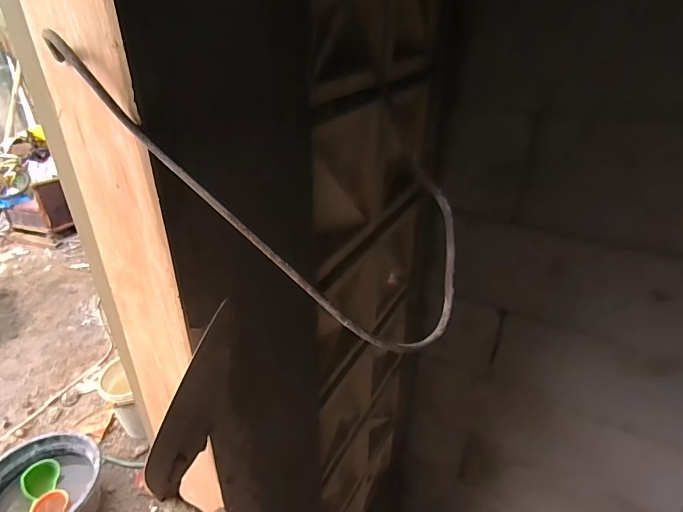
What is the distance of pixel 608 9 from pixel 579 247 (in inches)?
14.77

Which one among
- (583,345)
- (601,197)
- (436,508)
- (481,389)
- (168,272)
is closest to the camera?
(168,272)

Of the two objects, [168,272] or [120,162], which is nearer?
[120,162]

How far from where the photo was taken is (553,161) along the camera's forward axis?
0.768 metres

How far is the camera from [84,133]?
26.8 centimetres

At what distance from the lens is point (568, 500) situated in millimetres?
1089

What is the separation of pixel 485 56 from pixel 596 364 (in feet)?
2.053

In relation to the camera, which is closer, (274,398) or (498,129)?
(274,398)

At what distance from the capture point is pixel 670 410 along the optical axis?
2.767 ft

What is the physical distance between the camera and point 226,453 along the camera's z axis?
408mm

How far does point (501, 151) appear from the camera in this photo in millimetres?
803

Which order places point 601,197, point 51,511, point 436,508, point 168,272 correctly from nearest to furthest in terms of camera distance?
point 168,272, point 601,197, point 436,508, point 51,511

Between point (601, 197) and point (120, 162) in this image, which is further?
point (601, 197)

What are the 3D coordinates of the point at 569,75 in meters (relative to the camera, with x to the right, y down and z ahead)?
(0.363, -0.292, 0.714)

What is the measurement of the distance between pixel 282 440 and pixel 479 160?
0.613 meters

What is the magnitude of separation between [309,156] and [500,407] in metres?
0.871

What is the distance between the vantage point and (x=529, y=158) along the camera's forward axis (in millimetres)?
787

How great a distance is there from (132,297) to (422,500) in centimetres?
131.7

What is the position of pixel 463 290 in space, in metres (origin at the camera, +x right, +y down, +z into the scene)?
(0.264, 0.077, 0.948)

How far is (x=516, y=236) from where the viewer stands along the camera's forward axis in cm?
84.8

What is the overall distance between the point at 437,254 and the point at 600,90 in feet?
1.321

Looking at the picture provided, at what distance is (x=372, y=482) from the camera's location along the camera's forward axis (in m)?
1.121

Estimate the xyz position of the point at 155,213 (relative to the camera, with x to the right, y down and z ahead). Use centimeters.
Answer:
(-12.3, -2.8, 26.3)
